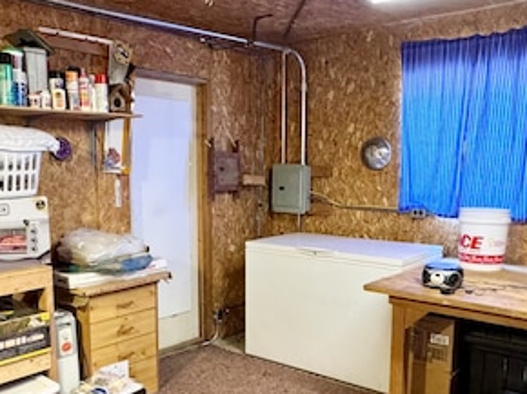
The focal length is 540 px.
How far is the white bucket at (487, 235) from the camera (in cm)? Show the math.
Endpoints: (484, 207), (484, 271)
True size ≈ 36.1 cm
Apparent size = 271 - 207 = 64 px
Depth = focal length * true size / apparent size = 540 * 36.1 / 64 = 304.6 cm
